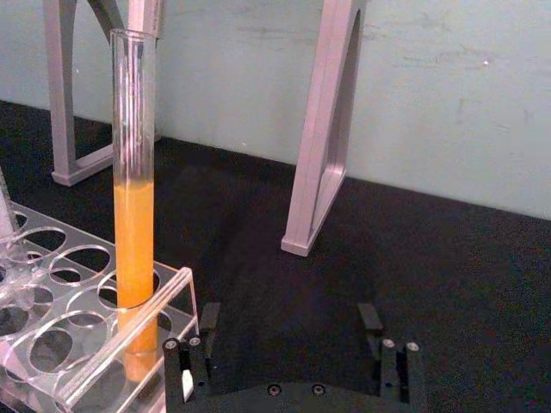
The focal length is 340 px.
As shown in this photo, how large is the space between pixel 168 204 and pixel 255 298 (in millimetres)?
162

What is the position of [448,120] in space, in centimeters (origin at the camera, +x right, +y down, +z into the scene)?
(19.2, -9.5, 36.9)

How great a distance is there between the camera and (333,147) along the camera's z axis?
1.294ft

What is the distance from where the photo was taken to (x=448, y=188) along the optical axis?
1.324ft

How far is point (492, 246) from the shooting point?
1.079ft

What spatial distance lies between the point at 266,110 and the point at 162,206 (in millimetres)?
185

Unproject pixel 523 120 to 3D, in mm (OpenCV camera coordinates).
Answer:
(257, -89, 344)

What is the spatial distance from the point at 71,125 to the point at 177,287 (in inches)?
11.54

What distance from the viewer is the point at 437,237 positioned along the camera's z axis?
0.336 m

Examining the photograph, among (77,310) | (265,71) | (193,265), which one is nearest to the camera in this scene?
(77,310)

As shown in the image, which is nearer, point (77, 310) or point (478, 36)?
point (77, 310)

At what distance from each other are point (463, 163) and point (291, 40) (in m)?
0.243

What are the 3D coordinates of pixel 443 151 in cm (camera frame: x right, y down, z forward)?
(19.5, -6.4, 38.6)

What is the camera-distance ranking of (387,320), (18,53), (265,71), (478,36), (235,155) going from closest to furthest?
(387,320)
(478,36)
(265,71)
(235,155)
(18,53)

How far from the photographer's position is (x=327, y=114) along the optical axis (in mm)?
261

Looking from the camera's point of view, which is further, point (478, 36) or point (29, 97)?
point (29, 97)

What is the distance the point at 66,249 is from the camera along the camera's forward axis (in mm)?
194

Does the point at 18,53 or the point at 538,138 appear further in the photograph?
the point at 18,53

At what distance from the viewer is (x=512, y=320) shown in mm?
254

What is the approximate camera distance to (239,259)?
298 millimetres

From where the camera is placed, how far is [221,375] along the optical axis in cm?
21.1

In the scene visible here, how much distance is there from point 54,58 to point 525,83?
470 millimetres

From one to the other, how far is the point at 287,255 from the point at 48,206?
0.823 ft
